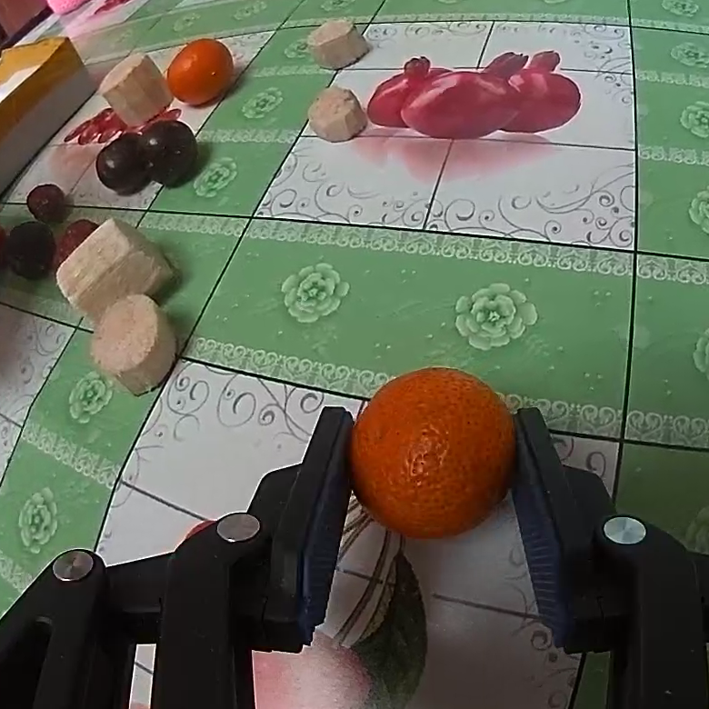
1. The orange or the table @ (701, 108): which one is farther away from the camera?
the table
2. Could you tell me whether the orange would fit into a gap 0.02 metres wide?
nope
